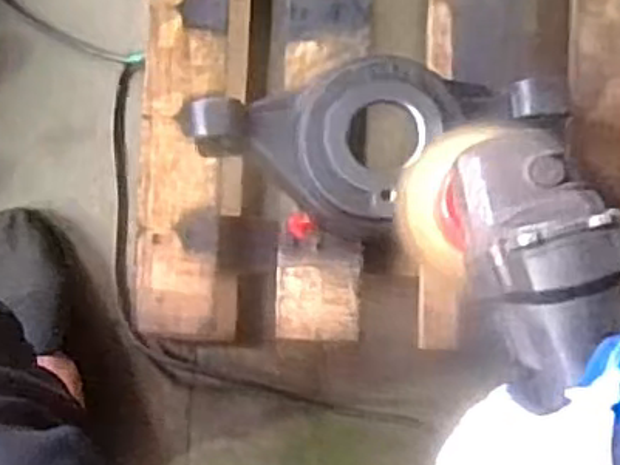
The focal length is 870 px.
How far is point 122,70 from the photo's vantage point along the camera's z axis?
747 millimetres

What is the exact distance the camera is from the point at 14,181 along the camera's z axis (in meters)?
0.729

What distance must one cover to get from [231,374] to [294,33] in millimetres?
280

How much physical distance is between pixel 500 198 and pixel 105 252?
1.247 feet

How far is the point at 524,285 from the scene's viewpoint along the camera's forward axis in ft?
1.412

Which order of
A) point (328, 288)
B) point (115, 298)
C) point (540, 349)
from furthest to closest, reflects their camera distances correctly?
1. point (115, 298)
2. point (328, 288)
3. point (540, 349)

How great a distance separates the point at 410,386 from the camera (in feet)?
2.342

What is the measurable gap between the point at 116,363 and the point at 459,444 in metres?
0.365

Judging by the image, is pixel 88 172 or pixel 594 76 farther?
pixel 88 172

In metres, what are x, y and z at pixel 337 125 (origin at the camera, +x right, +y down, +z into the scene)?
(0.014, -0.065, 0.546)

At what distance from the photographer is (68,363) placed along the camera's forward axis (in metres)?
0.660

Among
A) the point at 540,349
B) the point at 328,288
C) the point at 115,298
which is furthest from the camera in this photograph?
the point at 115,298

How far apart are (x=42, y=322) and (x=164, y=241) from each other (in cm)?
12.8

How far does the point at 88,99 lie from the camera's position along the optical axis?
74.7 centimetres

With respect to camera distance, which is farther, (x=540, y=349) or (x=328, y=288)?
(x=328, y=288)

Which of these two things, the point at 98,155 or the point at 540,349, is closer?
the point at 540,349

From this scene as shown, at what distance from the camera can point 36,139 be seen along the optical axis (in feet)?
2.421

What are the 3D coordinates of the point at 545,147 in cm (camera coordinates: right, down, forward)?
(11.4, -4.3, 47.3)

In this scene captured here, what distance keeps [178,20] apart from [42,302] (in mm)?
246

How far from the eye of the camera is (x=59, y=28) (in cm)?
75.3

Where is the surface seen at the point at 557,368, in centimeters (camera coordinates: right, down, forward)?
(11.0, 6.3, 43.3)

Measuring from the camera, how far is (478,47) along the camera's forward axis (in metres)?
0.654

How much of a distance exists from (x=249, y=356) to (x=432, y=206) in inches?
10.16
